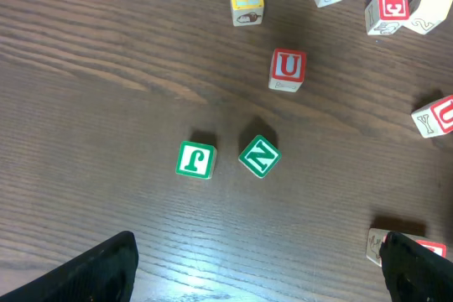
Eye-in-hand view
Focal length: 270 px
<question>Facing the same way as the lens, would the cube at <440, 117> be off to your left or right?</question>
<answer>right</answer>
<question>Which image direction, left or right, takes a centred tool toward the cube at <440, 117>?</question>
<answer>right</answer>
